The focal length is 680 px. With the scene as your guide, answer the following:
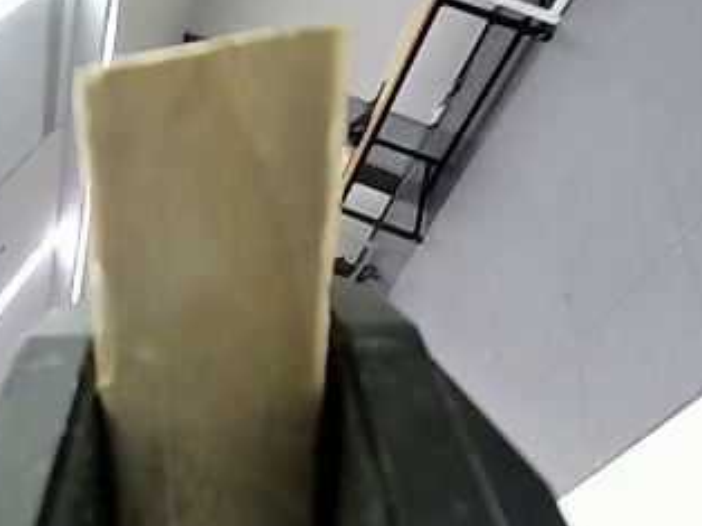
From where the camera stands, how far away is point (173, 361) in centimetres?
7.0

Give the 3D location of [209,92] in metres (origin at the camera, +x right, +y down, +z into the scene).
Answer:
(-0.014, -0.017, 0.065)

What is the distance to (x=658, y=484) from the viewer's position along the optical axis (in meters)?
0.561

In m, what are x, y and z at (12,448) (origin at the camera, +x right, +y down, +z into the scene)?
(-0.032, 0.017, 0.061)

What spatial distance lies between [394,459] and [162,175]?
35 millimetres

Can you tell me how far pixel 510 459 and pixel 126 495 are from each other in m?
0.040

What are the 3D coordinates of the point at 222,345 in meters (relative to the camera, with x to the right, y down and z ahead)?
(-0.013, 0.009, 0.070)

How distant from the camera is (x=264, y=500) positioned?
2.99 inches

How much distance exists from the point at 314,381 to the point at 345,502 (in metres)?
0.012

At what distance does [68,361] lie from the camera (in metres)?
0.070

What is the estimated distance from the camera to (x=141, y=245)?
0.066 metres

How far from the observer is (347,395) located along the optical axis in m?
0.072

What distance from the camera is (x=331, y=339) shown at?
0.080 meters

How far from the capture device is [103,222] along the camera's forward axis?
66mm

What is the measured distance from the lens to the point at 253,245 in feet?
0.225
